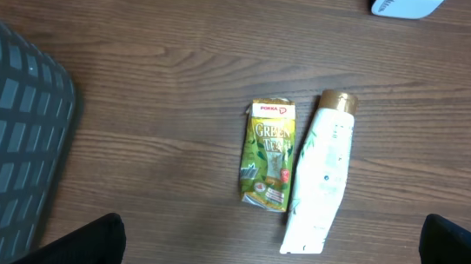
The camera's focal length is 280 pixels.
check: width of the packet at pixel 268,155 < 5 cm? No.
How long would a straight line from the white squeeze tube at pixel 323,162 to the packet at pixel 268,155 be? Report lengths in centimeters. 7.1 cm.
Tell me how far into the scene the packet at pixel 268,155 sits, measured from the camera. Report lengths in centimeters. 34.0 cm.
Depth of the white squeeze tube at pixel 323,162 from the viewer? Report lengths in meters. 0.351 m.
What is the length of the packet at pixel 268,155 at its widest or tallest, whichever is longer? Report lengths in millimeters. 129 mm.
